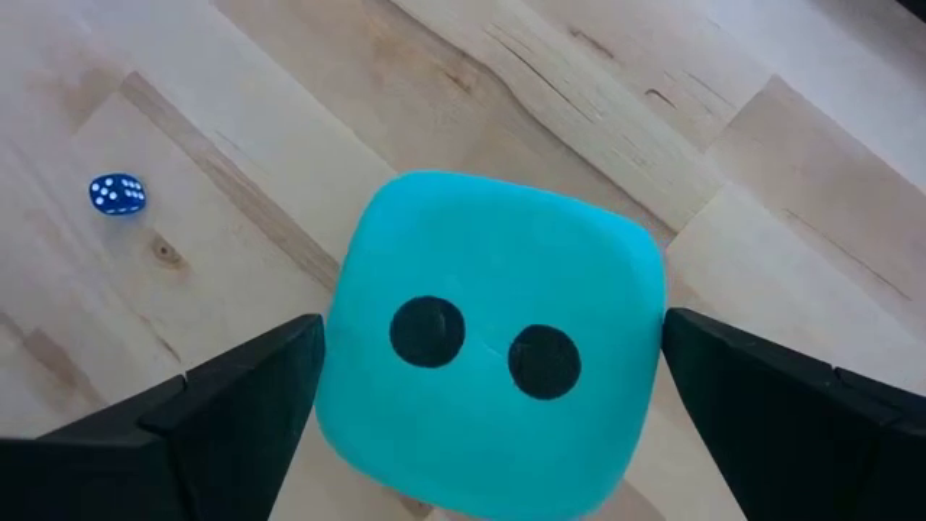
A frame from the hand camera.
offset from gripper axis to the teal die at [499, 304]: left by 0.1cm, up by 0.6cm
jaw tips to the teal die forward along the approach axis: 0.5cm
